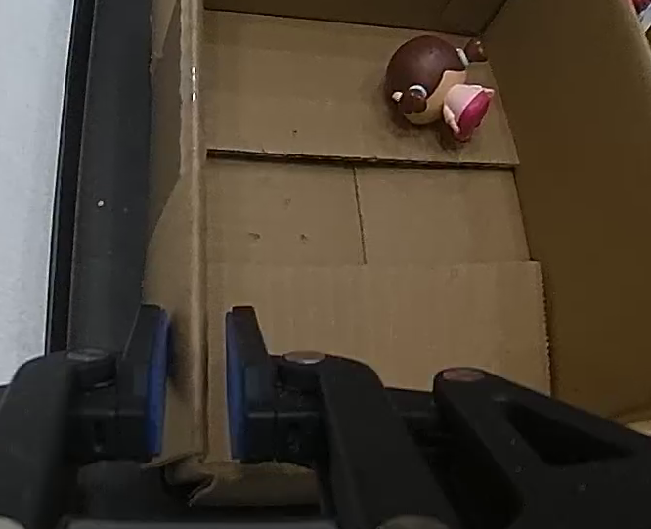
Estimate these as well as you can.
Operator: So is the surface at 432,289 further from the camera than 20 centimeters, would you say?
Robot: yes
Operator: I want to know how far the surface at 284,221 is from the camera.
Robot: 26.3 centimeters
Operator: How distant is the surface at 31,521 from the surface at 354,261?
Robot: 20.7 centimeters
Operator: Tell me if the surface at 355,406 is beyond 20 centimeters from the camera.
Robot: no
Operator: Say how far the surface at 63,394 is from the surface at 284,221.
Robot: 17.8 centimeters
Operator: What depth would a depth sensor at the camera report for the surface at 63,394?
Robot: 8.9 centimeters
